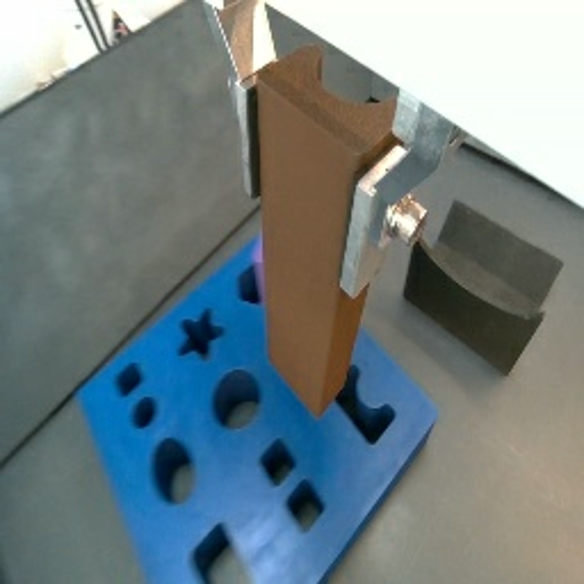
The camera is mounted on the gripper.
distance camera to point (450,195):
47.3 centimeters
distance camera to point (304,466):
27.9 centimeters
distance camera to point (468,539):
28.8 centimeters
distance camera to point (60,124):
37.8 centimeters
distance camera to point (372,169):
10.9 centimeters
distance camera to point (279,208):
15.1 centimeters
